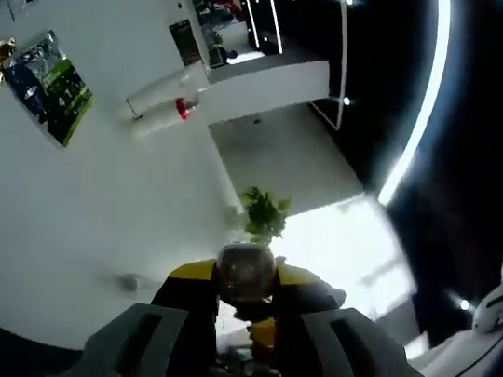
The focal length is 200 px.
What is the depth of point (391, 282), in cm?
174.9
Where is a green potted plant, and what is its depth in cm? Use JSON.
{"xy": [266, 214], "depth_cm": 115.7}
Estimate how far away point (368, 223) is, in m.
2.31
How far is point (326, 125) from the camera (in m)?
3.45
